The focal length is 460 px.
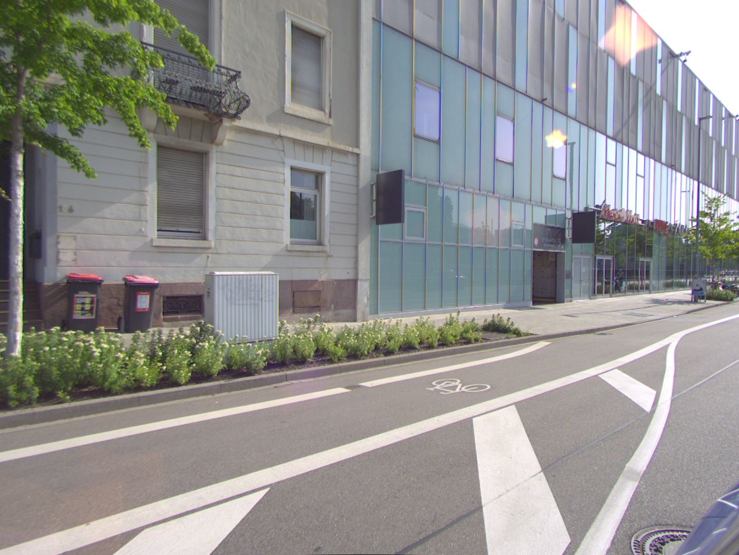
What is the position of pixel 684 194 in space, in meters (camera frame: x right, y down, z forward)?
(24.90, -6.35, 36.48)

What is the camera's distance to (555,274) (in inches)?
954

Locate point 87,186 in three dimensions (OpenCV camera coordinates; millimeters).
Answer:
(-5575, -1735, 8961)

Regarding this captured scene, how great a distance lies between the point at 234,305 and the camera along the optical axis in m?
7.27

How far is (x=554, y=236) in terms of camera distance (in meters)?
22.4

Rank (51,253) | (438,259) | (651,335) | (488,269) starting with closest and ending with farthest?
(51,253) < (651,335) < (438,259) < (488,269)

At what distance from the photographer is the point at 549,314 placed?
16.8 m

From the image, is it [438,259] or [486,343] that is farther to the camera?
[438,259]

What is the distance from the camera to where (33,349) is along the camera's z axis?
5.59m

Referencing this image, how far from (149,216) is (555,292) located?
20625mm

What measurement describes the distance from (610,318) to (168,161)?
15127 millimetres

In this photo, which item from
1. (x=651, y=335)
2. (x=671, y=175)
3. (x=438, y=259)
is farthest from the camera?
(x=671, y=175)

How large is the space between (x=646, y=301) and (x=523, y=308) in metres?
9.20

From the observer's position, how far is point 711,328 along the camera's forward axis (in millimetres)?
14165

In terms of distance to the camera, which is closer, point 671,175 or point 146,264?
point 146,264

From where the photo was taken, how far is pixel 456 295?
17.2 meters

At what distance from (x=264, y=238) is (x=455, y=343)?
5.36 metres

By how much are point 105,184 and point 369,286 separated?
7400mm

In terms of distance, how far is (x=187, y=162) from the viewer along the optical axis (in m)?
10.4

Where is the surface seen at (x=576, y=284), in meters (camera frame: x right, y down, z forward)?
(10.73, 0.36, 23.94)

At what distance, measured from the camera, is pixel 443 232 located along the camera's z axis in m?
16.6

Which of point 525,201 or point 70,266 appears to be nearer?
point 70,266

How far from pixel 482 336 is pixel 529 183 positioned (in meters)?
12.3
